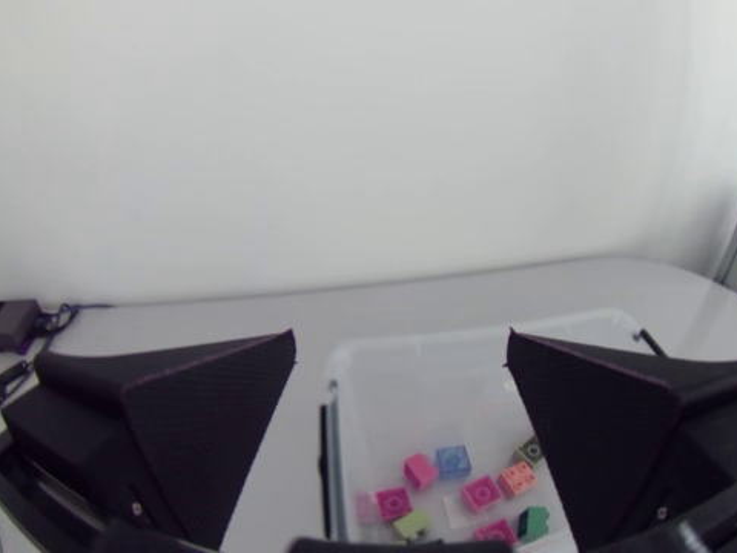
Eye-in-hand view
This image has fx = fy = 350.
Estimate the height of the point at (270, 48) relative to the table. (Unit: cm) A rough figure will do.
41 centimeters
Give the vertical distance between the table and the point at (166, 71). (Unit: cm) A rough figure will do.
40 centimeters
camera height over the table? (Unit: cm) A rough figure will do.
37 centimeters
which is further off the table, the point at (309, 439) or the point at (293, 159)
The point at (293, 159)
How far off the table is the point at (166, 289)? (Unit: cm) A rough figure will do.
2 centimeters
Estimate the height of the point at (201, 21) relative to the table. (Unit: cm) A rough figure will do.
46 centimeters
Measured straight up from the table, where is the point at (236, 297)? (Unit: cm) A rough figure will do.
0 centimeters
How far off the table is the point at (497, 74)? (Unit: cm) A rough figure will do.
37 centimeters
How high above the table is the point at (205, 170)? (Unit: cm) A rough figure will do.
23 centimeters
